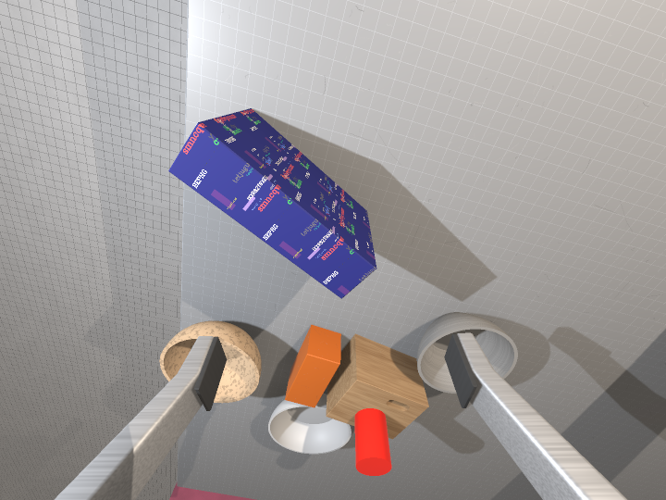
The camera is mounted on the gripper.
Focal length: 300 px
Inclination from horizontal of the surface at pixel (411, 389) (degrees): 90 deg
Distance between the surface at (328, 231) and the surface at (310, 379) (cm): 24.0 cm
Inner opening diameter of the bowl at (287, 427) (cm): 11.5 cm
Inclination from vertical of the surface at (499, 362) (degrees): 17 deg
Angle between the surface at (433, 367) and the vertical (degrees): 25 deg
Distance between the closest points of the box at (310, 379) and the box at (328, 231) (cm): 13.6 cm
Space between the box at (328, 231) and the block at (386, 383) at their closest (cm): 14.6 cm
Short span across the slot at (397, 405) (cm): 1.3 cm
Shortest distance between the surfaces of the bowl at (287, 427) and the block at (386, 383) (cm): 2.4 cm
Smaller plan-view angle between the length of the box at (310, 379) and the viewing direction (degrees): 17 deg
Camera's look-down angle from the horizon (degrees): 61 deg
